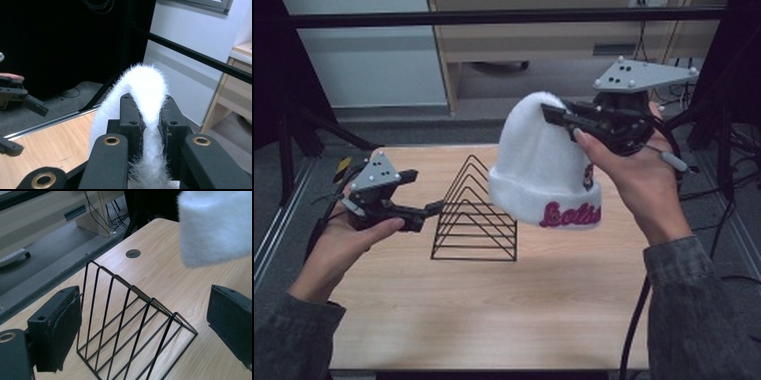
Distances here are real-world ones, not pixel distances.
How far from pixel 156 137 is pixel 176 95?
5.452 ft

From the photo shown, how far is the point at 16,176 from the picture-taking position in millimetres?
503

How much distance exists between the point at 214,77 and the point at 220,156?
147.3cm

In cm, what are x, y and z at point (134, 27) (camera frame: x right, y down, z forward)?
(5.9, -46.0, 138.9)

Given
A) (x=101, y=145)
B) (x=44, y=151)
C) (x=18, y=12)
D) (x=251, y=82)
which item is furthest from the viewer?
(x=18, y=12)

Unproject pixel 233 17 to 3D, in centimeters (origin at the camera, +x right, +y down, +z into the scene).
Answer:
(63.9, -45.6, 118.3)

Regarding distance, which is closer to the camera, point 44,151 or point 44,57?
point 44,151

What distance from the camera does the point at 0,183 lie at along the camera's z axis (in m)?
0.480

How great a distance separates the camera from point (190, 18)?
1381 mm

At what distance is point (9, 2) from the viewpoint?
44.91 inches

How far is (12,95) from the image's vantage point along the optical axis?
0.305 metres

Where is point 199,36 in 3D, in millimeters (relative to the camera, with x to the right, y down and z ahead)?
(503, -400, 1374)

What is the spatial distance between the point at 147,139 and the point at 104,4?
1545 mm

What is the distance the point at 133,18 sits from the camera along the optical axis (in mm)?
1367

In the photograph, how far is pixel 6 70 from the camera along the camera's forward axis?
4.389 feet

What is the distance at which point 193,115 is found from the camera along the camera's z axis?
1627 mm

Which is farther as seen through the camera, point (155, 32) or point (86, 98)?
point (86, 98)

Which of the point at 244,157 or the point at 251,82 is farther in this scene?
the point at 244,157

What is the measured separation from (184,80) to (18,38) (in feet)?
3.974

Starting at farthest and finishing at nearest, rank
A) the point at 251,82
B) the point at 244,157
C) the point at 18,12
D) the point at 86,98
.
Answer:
the point at 86,98 → the point at 244,157 → the point at 18,12 → the point at 251,82

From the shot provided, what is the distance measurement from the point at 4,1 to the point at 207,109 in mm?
1490

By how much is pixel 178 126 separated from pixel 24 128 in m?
1.593

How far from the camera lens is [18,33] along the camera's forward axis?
4.136ft
